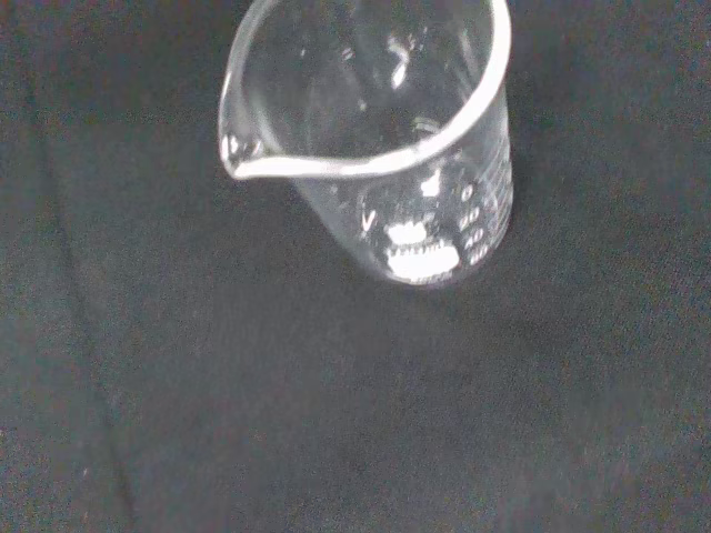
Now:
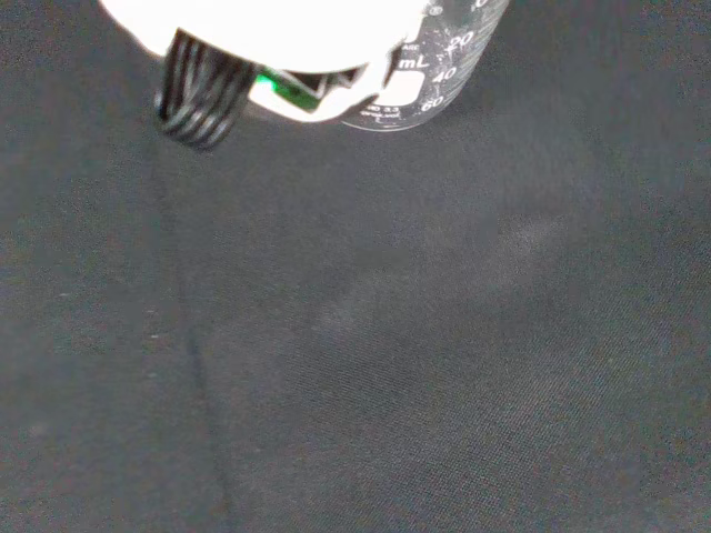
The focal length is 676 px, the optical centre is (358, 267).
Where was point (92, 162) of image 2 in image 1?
[19, 285]
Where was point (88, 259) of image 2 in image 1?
[21, 394]
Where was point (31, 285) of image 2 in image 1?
out of view
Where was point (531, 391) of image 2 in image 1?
[494, 504]
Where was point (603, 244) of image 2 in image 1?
[569, 308]
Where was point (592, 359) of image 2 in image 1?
[564, 456]
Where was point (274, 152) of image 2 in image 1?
[197, 246]
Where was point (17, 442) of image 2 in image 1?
out of view
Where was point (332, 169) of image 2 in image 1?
[258, 256]
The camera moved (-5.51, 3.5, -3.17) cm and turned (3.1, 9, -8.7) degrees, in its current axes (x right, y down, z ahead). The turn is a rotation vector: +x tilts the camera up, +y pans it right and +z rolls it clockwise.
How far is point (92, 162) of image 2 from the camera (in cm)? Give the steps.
Same point in image 1: (19, 285)
Lens distortion: small
Corrected for the turn = (19, 285) rotated by (-3.1, -9, 8.7) degrees = (-128, 260)
Shift in x = -128 - 92 = -220 px
Pixels from centre = -128 - 358 = -486 px
Depth = (focal length * move right - pixels from centre * move ahead) / shift = (676 * (-5.51) - (-486) * (-3.17)) / (-220) = (-3724.76 - 1540.62) / (-220) = -5265.38 / (-220) = 23.9 cm
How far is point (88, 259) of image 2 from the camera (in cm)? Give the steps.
Same point in image 1: (21, 394)
Lens distortion: small
Corrected for the turn = (21, 394) rotated by (-3.1, -9, 8.7) degrees = (-149, 380)
Shift in x = -149 - 88 = -237 px
Pixels from centre = -149 - 358 = -507 px
Depth = (focal length * move right - pixels from centre * move ahead) / shift = (676 * (-5.51) - (-507) * (-3.17)) / (-237) = (-3724.76 - 1607.19) / (-237) = -5331.95 / (-237) = 22.5 cm
